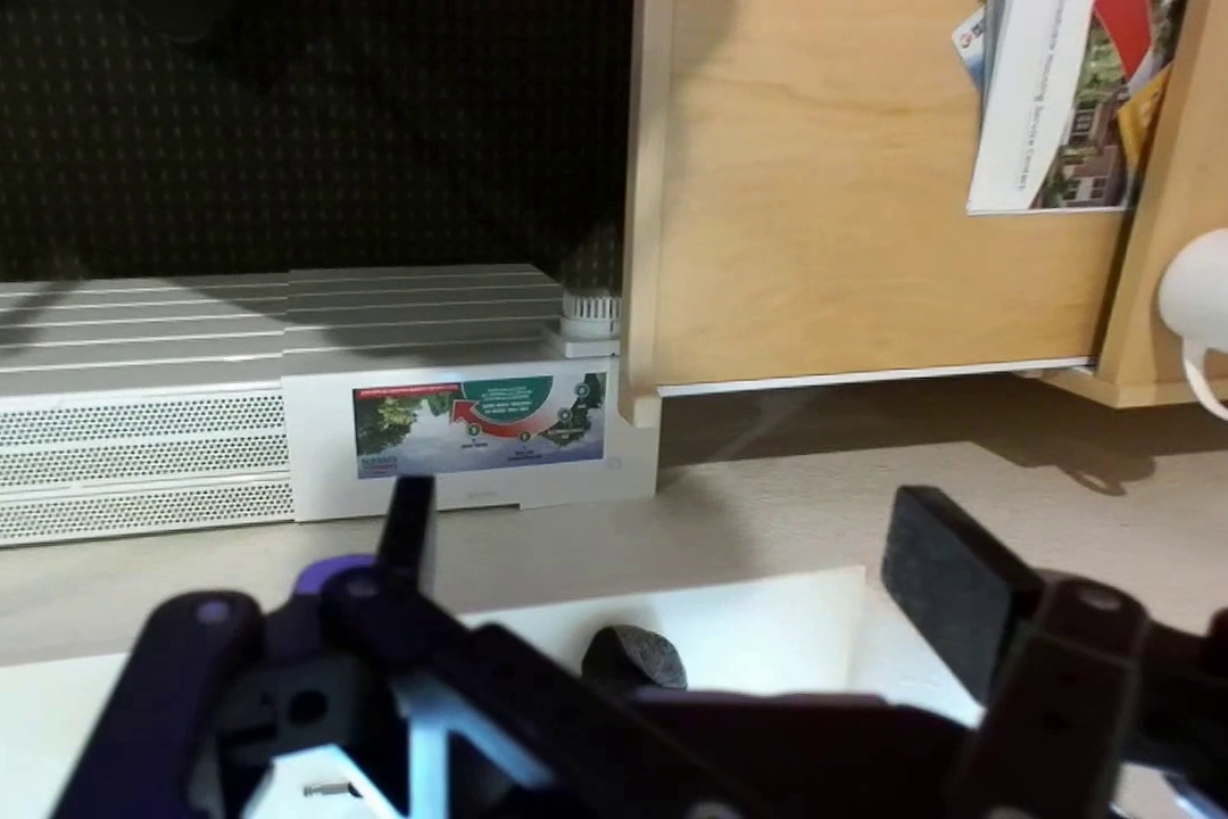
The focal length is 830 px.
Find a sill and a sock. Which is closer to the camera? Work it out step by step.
Sill: at (424, 322), depth ~ 78.5 cm
Sock: at (633, 659), depth ~ 53.5 cm
Comparison: 53.5 < 78.5
Closer to the camera: sock
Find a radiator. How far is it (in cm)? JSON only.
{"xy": [38, 454], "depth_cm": 60.1}
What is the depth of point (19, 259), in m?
1.09
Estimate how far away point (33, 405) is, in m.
0.59
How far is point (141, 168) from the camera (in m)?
1.09
